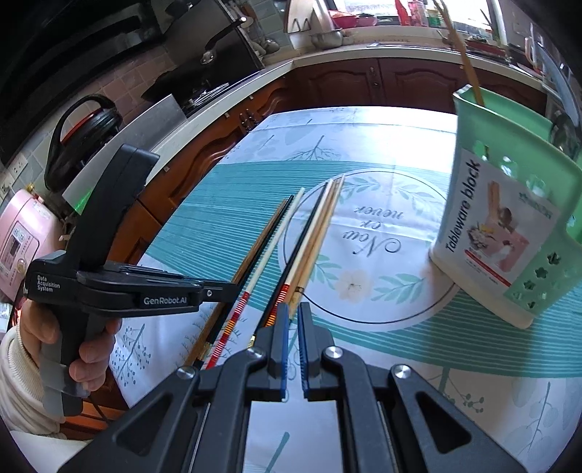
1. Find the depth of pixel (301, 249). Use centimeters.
around 22.3 centimeters
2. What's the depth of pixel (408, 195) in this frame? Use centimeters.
around 22.3 centimeters
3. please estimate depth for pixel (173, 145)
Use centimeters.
around 40.4 centimeters
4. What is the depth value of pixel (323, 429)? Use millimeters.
around 124 millimeters
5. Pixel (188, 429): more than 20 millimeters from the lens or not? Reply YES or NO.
YES
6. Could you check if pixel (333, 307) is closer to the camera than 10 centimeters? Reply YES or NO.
NO
